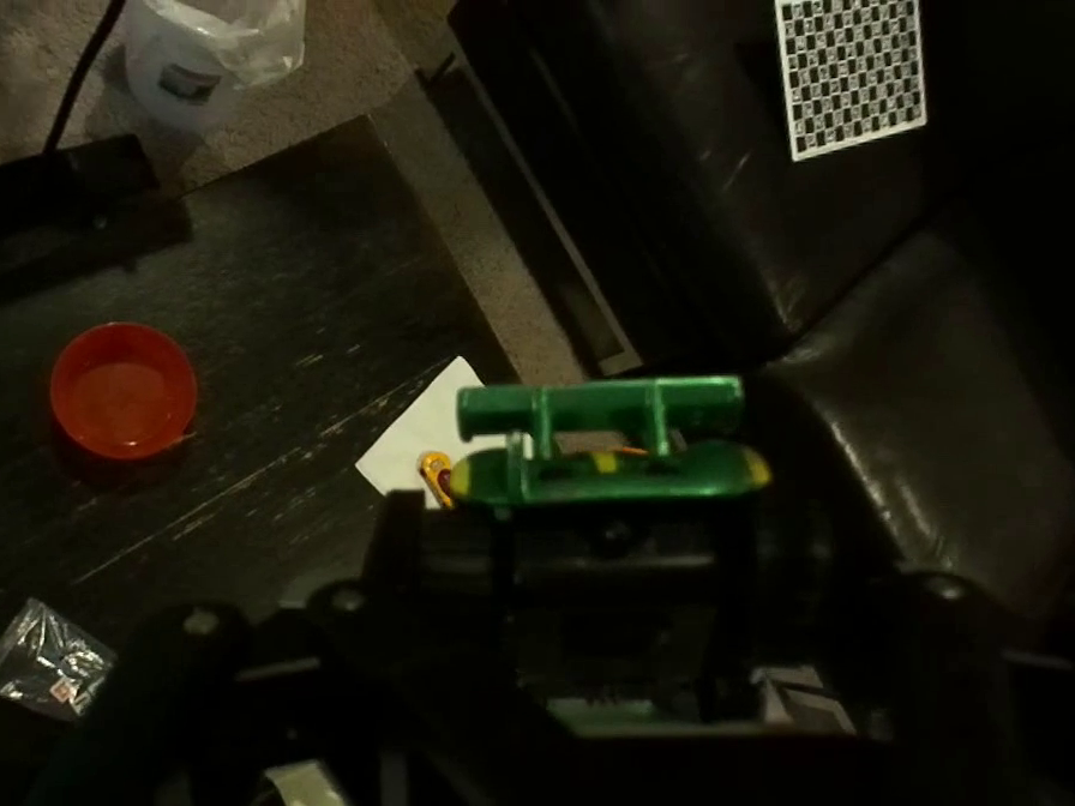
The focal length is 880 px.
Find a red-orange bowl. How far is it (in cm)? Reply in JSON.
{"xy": [122, 391], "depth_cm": 81.3}
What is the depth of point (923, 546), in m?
1.188
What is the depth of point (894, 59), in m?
1.198
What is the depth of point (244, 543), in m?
0.845
